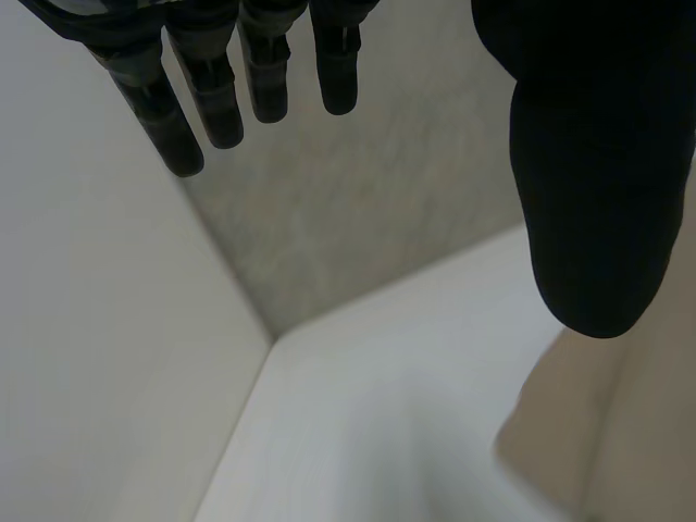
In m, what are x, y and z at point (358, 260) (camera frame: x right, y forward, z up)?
(0.016, 0.743, 0.007)

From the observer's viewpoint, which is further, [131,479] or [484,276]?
[484,276]

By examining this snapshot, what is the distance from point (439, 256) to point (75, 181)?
54.5 centimetres

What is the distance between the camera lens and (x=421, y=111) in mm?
668

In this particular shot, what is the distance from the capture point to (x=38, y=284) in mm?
439

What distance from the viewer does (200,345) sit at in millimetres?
617

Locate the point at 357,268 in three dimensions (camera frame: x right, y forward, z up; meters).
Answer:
(0.014, 0.747, -0.006)

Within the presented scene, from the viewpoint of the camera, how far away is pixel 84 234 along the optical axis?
0.513m

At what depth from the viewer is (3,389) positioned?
37.5cm

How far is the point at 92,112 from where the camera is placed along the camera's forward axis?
59.9cm

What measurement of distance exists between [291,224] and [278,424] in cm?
32.7

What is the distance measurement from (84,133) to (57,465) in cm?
41.6

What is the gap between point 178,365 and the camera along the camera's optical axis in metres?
0.566

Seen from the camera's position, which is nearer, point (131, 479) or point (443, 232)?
point (131, 479)

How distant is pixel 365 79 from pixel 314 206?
0.701 feet

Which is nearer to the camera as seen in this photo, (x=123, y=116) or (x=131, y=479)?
(x=131, y=479)

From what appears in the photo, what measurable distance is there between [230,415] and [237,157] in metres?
0.403

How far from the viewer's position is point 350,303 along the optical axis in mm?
757

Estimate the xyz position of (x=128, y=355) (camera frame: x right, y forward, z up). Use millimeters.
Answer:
(-261, 502, -107)

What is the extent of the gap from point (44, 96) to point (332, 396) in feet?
1.736

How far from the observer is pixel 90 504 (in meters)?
0.398
